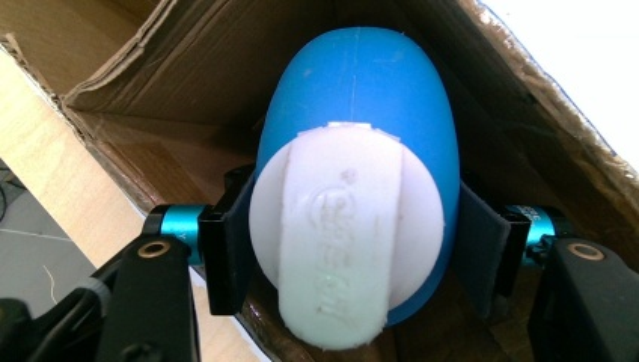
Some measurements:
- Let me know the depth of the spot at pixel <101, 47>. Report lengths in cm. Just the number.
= 13.6
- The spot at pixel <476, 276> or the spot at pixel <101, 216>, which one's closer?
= spot at pixel <476, 276>
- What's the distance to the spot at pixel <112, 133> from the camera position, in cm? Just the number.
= 10.4
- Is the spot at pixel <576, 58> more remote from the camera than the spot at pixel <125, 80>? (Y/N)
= Y
